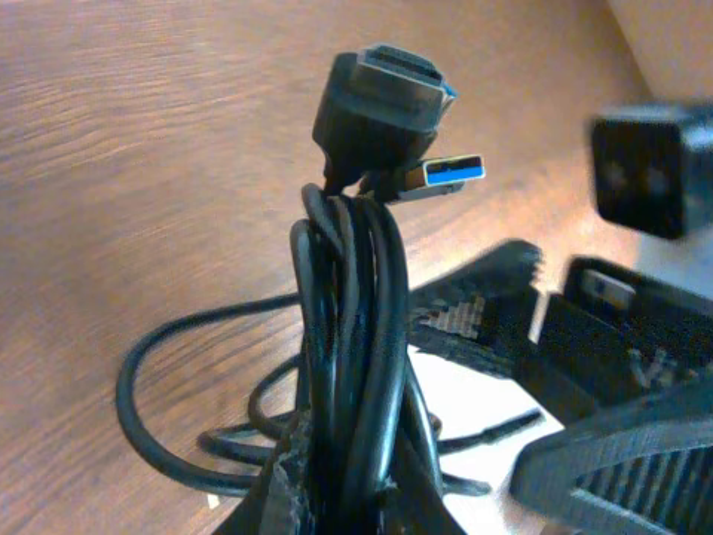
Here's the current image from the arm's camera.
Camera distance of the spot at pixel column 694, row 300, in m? About 0.159 m.
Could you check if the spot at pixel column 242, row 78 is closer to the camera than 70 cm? Yes.
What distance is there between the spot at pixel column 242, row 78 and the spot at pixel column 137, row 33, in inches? About 3.0 in.
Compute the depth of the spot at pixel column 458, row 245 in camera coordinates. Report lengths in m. About 0.456 m.
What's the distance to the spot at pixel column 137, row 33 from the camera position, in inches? About 13.1 in.
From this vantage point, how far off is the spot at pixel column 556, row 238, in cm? About 54.3 cm.
